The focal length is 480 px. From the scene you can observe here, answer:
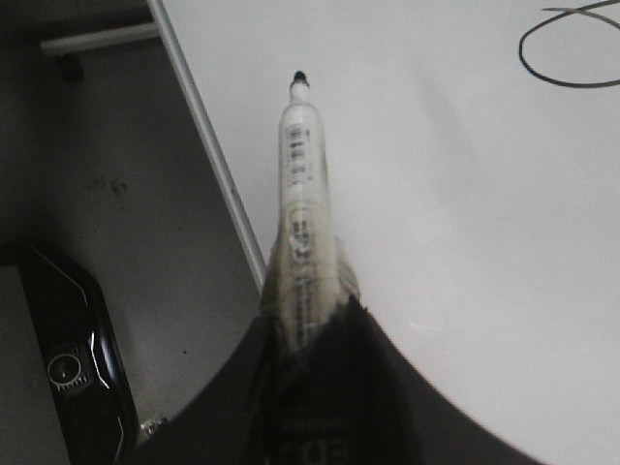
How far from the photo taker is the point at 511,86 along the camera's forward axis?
10.12 inches

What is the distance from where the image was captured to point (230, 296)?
1.061 m

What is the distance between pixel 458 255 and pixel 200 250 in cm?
86.0

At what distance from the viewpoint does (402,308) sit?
28.8cm

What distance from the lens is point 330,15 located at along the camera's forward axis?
1.057ft

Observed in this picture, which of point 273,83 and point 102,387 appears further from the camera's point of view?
point 102,387

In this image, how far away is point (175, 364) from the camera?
1.005m

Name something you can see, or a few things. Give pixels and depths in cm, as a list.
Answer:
- marker [302,184]: 13.9 cm

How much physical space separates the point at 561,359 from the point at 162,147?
1.005 metres

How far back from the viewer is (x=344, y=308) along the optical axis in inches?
4.66

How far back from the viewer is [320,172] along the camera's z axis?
144 millimetres

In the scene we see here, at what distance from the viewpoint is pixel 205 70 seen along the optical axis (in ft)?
1.237

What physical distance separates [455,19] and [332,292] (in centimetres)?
21.6

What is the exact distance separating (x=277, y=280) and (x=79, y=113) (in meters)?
1.111

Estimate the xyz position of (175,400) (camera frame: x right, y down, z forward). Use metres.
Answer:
(-0.270, 0.369, 0.989)

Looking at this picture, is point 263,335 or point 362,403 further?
point 263,335

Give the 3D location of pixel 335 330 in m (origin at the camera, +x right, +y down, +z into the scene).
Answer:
(0.006, 0.024, 0.103)

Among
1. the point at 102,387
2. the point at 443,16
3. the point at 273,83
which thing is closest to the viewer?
the point at 443,16
